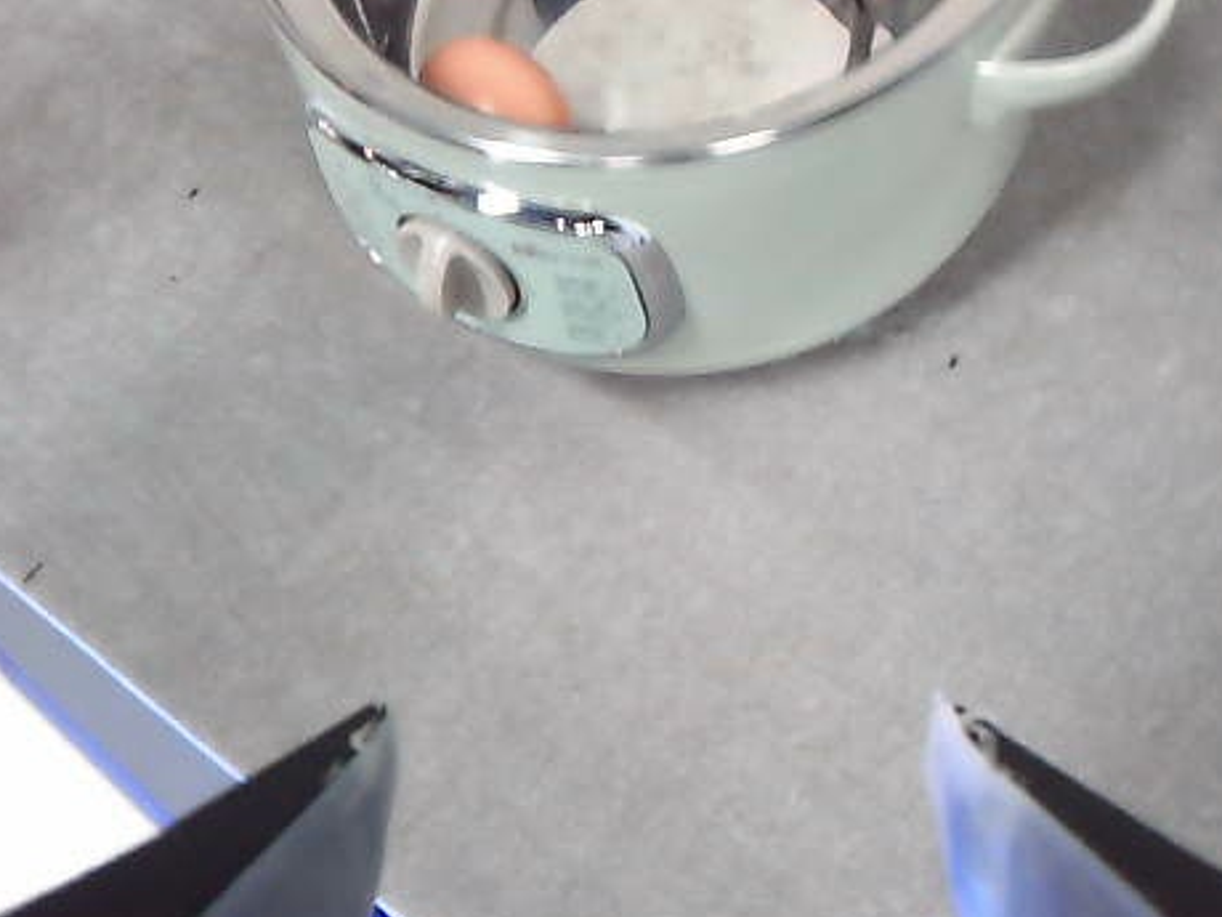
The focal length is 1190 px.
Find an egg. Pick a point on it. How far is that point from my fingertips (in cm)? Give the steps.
Where the fingertips would meet: pixel (684, 734), depth ~ 13.4 cm
Egg: pixel (484, 75), depth ~ 37.6 cm
Forward = object depth - fingertip depth = 37.6 - 13.4 = 24.2 cm
Right of the fingertips ~ -6.3 cm
Down from the fingertips ~ -16.0 cm
Straight-line distance = sqrt(forward**2 + right**2 + down**2) = sqrt(24.2**2 + (-6.3)**2 + (-16.0)**2) = 29.7 cm
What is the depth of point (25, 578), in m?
0.419
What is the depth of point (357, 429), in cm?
42.8
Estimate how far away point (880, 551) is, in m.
0.394
